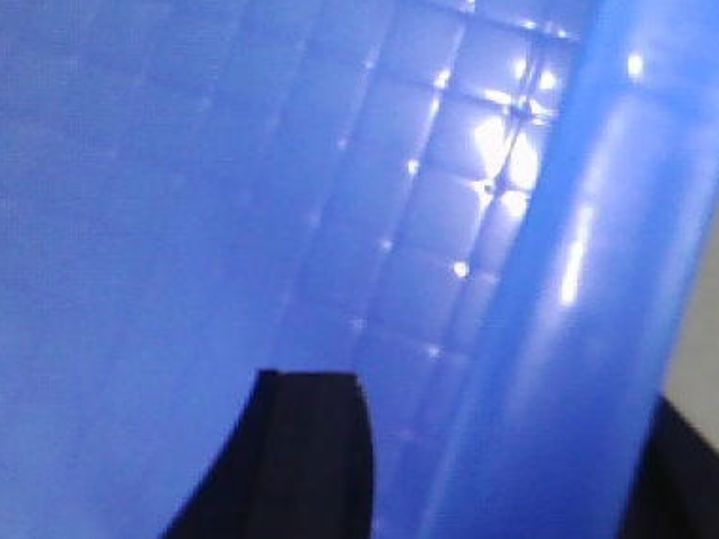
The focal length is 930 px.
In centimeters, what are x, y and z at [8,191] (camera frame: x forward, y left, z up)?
(27.9, 10.0, 2.3)

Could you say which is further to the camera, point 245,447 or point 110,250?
point 110,250

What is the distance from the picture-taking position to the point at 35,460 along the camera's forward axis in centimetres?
27.2

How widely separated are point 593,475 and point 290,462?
0.03 meters

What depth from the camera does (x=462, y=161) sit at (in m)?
0.25

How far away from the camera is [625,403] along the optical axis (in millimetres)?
89

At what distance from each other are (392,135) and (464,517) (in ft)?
0.59

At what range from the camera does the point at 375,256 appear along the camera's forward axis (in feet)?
0.84

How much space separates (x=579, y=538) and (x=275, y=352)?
0.597 feet

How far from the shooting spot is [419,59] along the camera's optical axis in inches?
10.11

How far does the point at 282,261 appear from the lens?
26.0cm

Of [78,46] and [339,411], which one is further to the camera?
[78,46]

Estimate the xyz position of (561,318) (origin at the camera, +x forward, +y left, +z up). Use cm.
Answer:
(9.4, -2.0, -0.5)

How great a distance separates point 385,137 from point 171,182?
2.43 inches

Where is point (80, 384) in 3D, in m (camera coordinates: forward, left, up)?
(0.270, 0.076, -0.031)

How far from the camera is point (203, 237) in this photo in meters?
0.27

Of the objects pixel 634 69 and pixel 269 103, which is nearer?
pixel 634 69

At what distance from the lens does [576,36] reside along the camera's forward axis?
24.7 centimetres

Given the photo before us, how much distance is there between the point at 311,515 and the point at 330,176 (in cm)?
18.0

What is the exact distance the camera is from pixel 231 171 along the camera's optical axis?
265mm
